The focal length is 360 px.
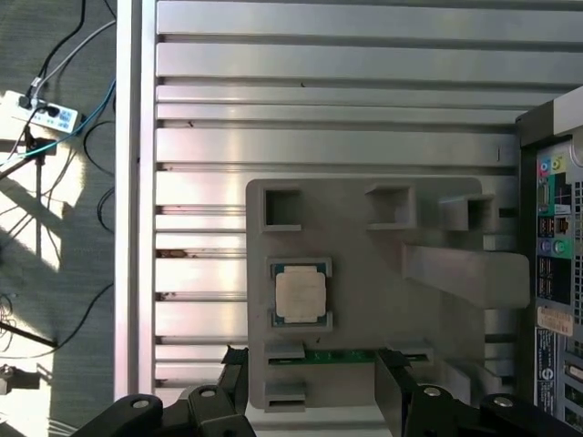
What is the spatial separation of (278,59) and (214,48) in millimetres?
60

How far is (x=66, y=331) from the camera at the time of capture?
1.138m

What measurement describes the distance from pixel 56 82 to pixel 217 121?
3.657 feet

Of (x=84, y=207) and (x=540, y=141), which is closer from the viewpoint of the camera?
(x=540, y=141)

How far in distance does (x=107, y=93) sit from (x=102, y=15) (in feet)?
0.824

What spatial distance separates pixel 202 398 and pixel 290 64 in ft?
1.001

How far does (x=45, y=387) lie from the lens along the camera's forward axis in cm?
114.1

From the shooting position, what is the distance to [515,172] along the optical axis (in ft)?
1.099

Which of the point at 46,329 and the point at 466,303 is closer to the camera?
the point at 466,303

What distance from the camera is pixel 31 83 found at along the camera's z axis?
1139 millimetres

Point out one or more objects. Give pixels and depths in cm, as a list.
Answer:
- cpu (301, 296): 31.1 cm
- long green memory stick (341, 357): 31.5 cm
- grey moulded plastic fixture tray (364, 290): 32.8 cm

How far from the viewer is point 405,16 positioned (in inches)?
13.27

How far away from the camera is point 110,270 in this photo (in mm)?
1140

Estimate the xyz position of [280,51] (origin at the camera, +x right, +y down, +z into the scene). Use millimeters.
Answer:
(-9, -161, 334)

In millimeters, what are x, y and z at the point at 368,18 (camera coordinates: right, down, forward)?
(74, -193, 336)

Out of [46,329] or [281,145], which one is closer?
[281,145]

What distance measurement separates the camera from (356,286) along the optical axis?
0.327 m

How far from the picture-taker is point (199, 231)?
0.331 meters
